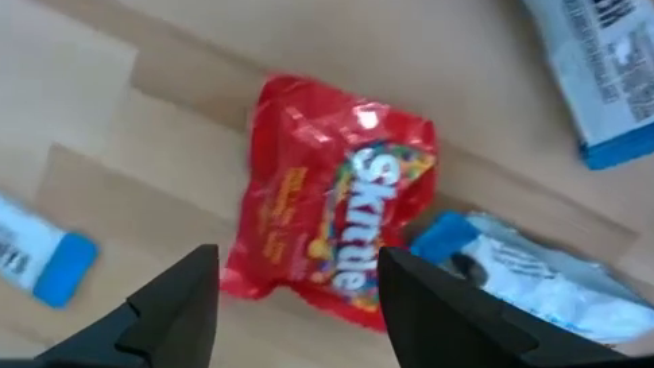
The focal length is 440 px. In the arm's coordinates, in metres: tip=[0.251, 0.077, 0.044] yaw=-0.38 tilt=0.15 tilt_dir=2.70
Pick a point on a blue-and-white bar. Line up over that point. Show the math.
Blue-and-white bar: at (541, 286)
Spot straight below the gripper: (318, 217)
Gap right in the image ≈ 0.074 m
Gap up in the image ≈ -0.022 m
Image right, in the arm's axes = (cos(yaw), sin(yaw)) = (cos(-0.38), sin(-0.38)) = (0.929, -0.371)
Image up, in the arm's axes = (-sin(yaw), cos(yaw)) = (0.371, 0.929)
Move = gap right * image right + gap up * image up = 0.074 * (0.929, -0.371) + (-0.022) * (0.371, 0.929) = (0.061, -0.048) m
Target = tip + move = (0.251, 0.077) + (0.061, -0.048) = (0.312, 0.029) m
Length of the move = sqrt(0.061^2 + (-0.048)^2) = 0.078 m
Lined up already (within 0.02 m)? 0.078 >= 0.02, so no
